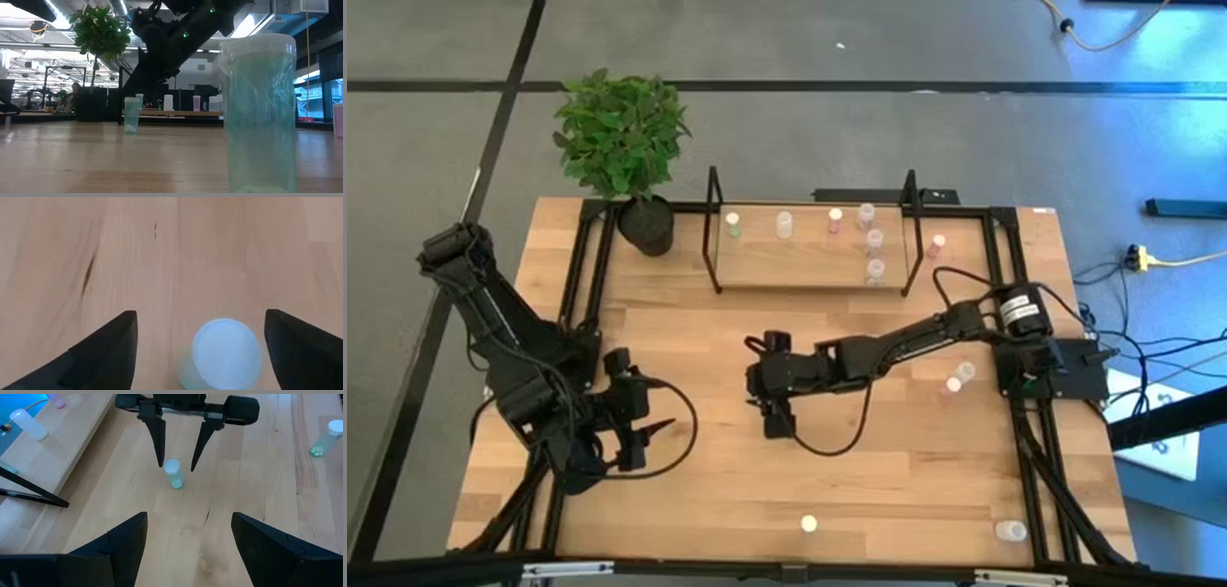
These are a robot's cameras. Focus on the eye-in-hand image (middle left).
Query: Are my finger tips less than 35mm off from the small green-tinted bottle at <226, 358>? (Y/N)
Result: Y
